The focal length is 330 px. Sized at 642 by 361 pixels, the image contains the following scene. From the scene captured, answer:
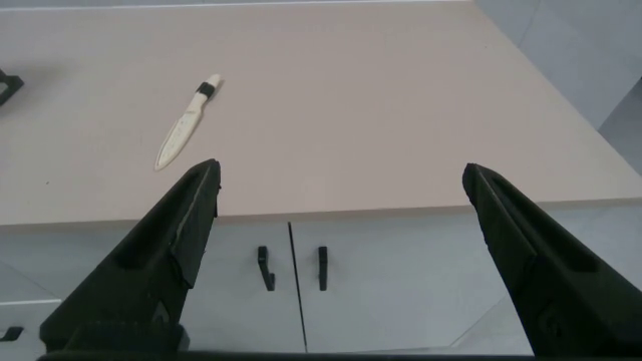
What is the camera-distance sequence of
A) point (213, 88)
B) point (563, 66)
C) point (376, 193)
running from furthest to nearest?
point (563, 66), point (213, 88), point (376, 193)

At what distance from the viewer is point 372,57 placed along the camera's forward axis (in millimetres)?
581

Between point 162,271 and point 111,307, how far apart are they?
14 millimetres

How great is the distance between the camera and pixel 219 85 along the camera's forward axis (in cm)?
52.9

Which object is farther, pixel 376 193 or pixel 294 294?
pixel 294 294

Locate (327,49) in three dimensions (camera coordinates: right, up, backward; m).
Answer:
(0.017, 0.236, -0.601)

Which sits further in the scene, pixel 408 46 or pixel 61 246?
pixel 408 46

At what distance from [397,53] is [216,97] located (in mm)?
329

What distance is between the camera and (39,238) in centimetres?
40.3

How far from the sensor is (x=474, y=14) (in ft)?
2.28

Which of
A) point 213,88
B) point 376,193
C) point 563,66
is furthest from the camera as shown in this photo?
point 563,66

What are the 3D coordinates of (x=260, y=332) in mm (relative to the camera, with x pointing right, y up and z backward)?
(-128, -344, -722)

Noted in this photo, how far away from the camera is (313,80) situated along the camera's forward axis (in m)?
0.54

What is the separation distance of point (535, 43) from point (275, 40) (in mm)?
696

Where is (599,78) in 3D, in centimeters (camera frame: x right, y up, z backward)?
(81.4, 28.6, -93.4)

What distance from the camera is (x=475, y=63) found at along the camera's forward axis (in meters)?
0.56

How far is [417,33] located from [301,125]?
35.0cm

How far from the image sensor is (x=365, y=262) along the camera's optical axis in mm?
480

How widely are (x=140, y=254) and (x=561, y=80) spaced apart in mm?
1175

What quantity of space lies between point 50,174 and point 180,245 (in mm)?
442

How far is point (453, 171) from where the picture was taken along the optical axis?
0.40 m

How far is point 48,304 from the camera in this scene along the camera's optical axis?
0.58 meters

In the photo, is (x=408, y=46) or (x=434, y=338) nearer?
(x=408, y=46)
